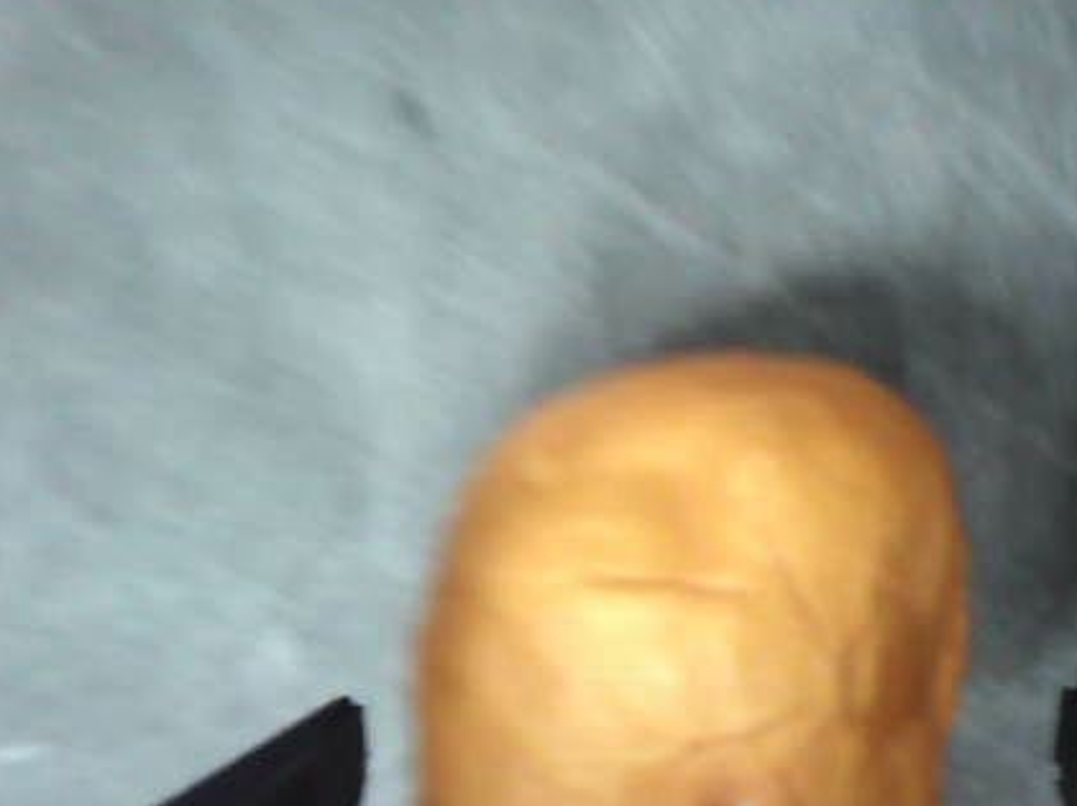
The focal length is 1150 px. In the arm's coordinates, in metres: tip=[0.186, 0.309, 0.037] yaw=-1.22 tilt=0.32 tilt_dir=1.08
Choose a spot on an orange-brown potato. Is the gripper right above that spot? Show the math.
Orange-brown potato: at (694, 638)
Going straight down, the gripper lands at: (715, 733)
Error right in the image ≈ 0.006 m
Error up in the image ≈ 0.021 m
Image right, in the arm's axes = (cos(yaw), sin(yaw)) = (cos(-1.22), sin(-1.22)) = (0.344, -0.939)
Image up, in the arm's axes = (-sin(yaw), cos(yaw)) = (0.939, 0.344)
Move = error right * image right + error up * image up = 0.006 * (0.344, -0.939) + 0.021 * (0.939, 0.344) = (0.022, 0.002) m
Target = tip + move = (0.186, 0.309) + (0.022, 0.002) = (0.208, 0.311) m
Distance to move = sqrt(0.022^2 + 0.002^2) = 0.022 m
Lined up (within 0.02 m)? 0.022 >= 0.02, so no
